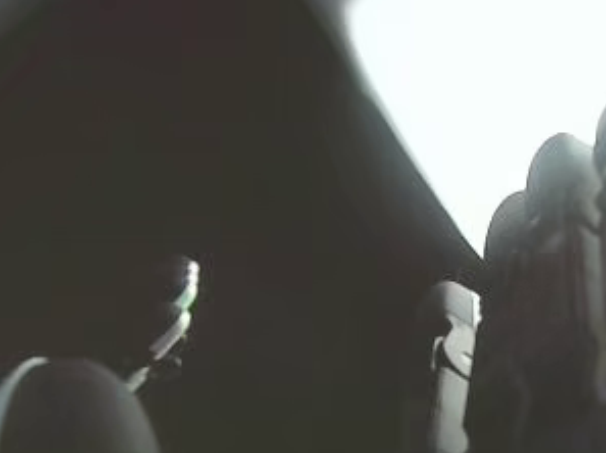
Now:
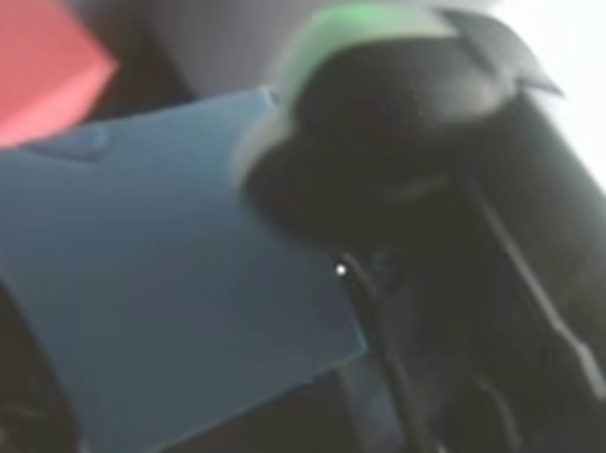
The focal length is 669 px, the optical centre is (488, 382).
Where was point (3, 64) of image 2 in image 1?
out of view
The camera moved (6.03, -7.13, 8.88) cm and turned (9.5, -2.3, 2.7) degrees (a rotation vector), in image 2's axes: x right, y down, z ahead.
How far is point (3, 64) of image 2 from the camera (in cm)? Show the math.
Same point in image 1: out of view, so can't triangulate
Depth by eye ≈ 27.1 cm
